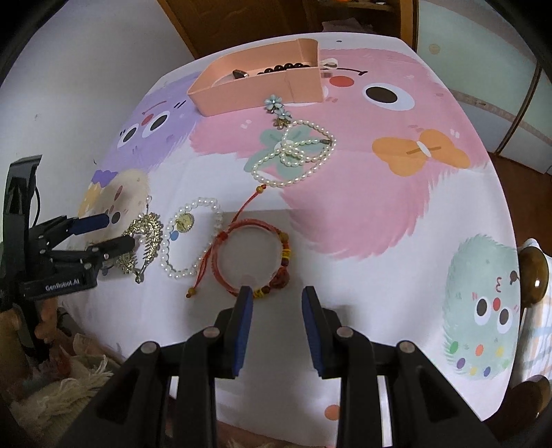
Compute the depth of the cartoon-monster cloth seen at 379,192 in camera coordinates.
Approximately 15.3 centimetres.

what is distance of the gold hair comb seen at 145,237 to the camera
Approximately 19.9 centimetres.

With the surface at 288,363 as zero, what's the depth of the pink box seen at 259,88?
Approximately 7.7 centimetres.

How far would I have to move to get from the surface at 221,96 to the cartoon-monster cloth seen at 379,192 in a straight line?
Approximately 21.8 centimetres.

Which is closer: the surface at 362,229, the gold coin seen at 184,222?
The surface at 362,229.

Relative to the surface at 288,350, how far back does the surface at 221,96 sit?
Approximately 8.8 centimetres.

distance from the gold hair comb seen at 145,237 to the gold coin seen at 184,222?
Approximately 5.8 centimetres.

